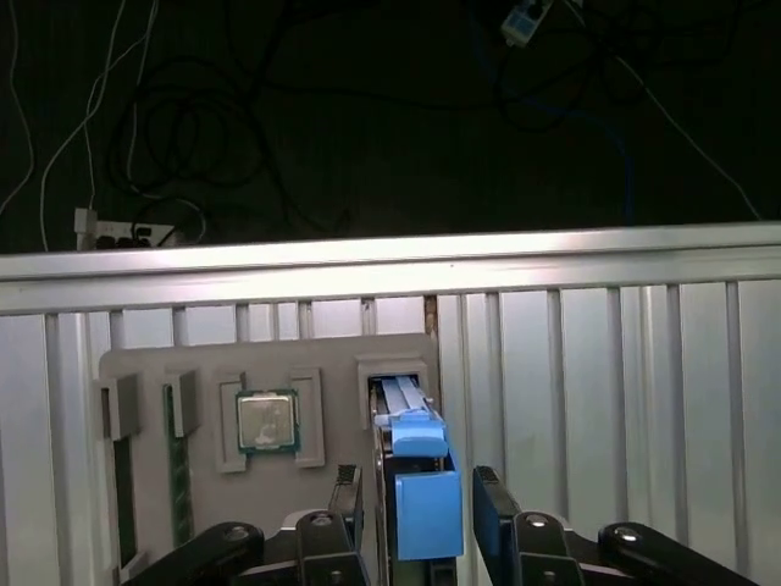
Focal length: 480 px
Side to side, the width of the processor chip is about three centimetres.
